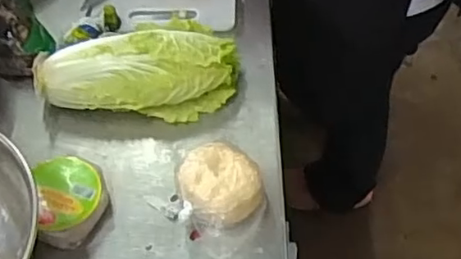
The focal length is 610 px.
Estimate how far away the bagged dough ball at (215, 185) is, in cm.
68.1
